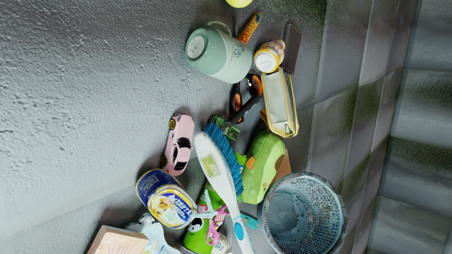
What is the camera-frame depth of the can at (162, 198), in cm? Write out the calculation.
Edges: (145, 172), (186, 225)
Real size across the line of sight ≈ 12.4 cm
Apparent size = √((186 - 145)² + (225 - 172)²) = 67 px
Focal length ≈ 320 px
Depth = focal length · real size / apparent size = 320 · 12.4 / 67 = 59.2 cm
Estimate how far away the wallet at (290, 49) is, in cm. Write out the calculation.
Edges: (294, 26), (285, 71)
Real size across the line of sight ≈ 12.7 cm
Apparent size = √((294 - 285)² + (71 - 26)²) = 46 px
Depth = focal length · real size / apparent size = 320 · 12.7 / 46 = 88.3 cm
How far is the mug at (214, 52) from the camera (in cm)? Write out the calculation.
Edges: (187, 38), (251, 65)
Real size across the line of sight ≈ 12.8 cm
Apparent size = √((251 - 187)² + (65 - 38)²) = 69 px
Depth = focal length · real size / apparent size = 320 · 12.8 / 69 = 59.4 cm
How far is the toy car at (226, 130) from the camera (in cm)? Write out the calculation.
Edges: (212, 117), (237, 138)
Real size across the line of sight ≈ 7.4 cm
Apparent size = √((237 - 212)² + (138 - 117)²) = 33 px
Depth = focal length · real size / apparent size = 320 · 7.4 / 33 = 71.8 cm
